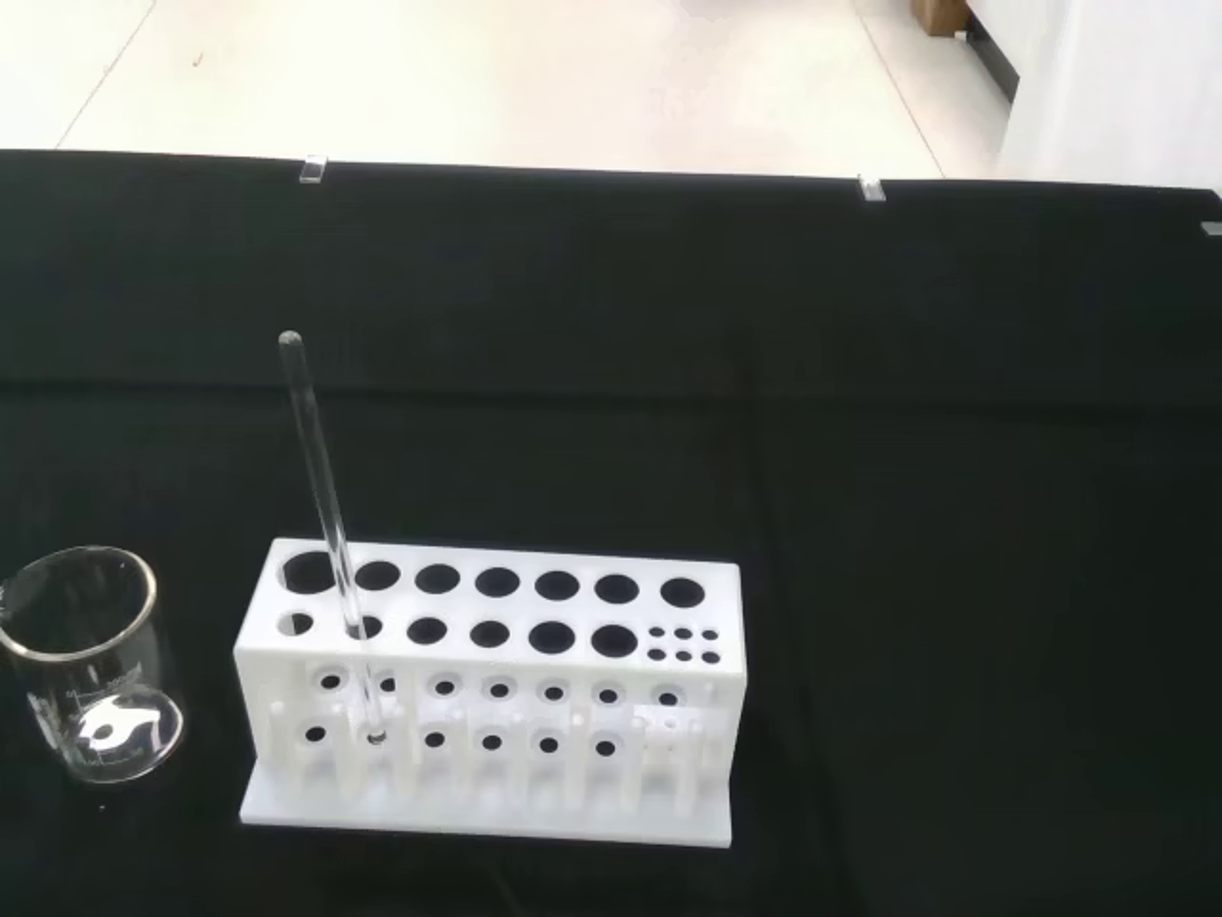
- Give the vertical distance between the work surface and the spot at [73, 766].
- roughly 16 millimetres
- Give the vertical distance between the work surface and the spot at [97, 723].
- roughly 49 millimetres
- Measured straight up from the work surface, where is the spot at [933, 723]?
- roughly 0 millimetres
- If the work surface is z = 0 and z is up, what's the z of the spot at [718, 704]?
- roughly 70 millimetres
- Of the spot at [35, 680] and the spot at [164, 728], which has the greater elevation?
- the spot at [35, 680]
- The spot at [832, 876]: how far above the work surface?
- roughly 0 millimetres
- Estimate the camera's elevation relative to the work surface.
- roughly 498 millimetres
